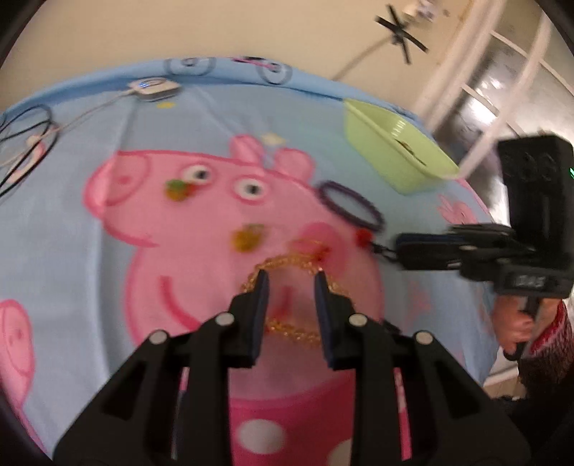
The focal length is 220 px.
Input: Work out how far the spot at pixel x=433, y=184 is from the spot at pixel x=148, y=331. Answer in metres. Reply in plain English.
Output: The distance is about 0.313 m.
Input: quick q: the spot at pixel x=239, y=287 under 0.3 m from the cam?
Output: yes
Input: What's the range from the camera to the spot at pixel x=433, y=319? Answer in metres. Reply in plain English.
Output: Its depth is about 0.150 m.
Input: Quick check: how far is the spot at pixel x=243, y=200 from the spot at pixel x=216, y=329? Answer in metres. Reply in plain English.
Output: 0.109 m
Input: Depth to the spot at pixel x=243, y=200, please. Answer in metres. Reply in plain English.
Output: Roughly 0.162 m from the viewpoint.
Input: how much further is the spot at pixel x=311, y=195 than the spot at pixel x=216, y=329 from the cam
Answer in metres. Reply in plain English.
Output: I'd say 0.119 m.
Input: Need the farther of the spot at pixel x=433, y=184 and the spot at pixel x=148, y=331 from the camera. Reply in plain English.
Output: The spot at pixel x=433, y=184 is farther.
